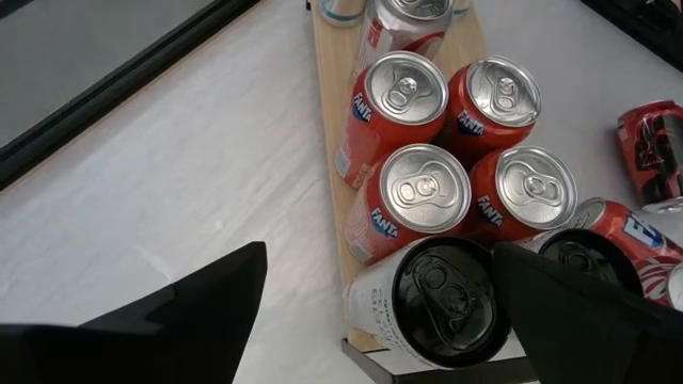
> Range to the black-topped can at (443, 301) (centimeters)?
14.6
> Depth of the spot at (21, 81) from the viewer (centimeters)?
86.8
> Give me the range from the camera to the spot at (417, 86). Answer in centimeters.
21.7
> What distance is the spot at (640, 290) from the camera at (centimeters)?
15.8
